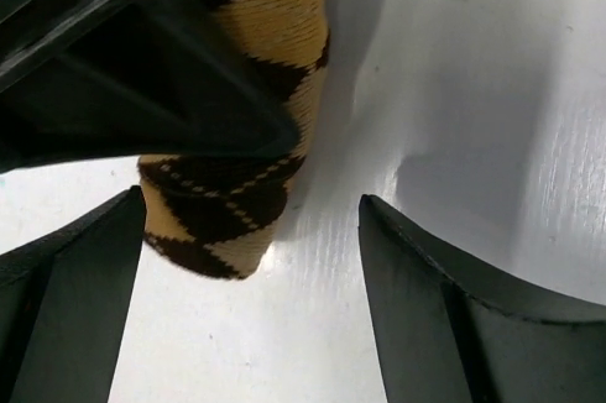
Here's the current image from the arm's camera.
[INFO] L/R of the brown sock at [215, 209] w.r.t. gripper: Left
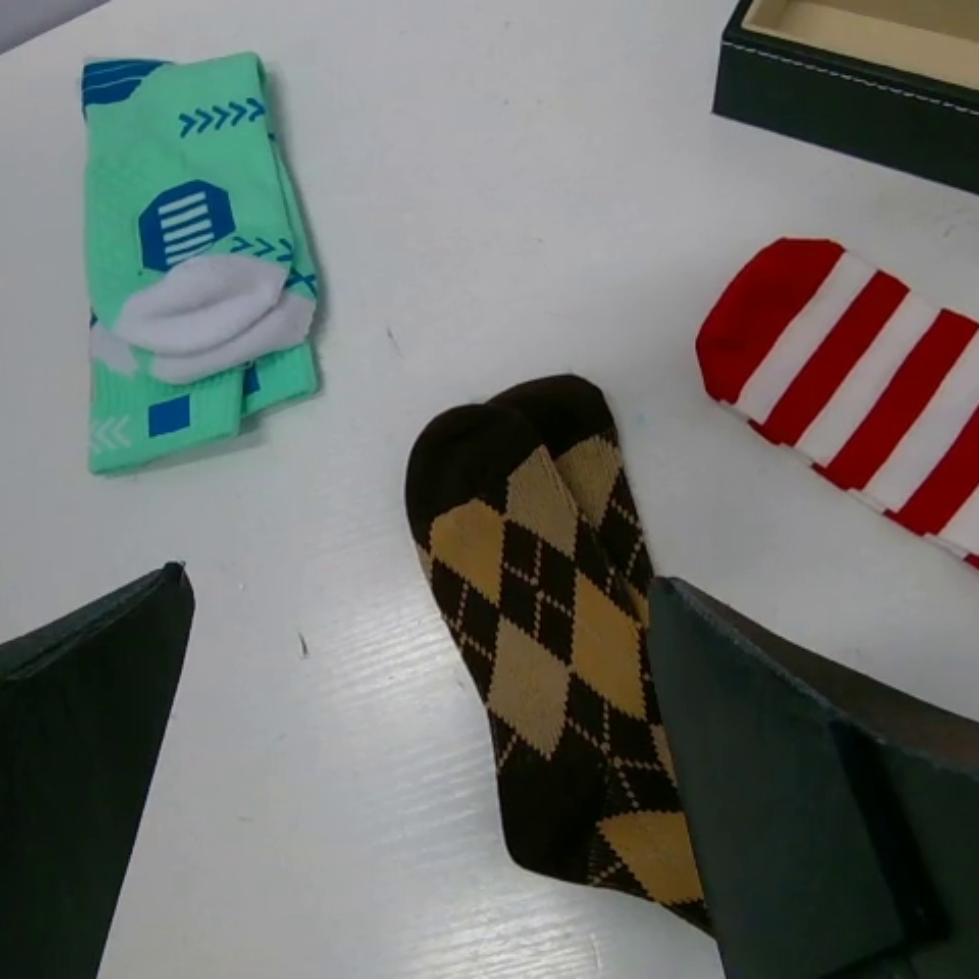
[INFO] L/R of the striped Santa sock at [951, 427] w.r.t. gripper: Right
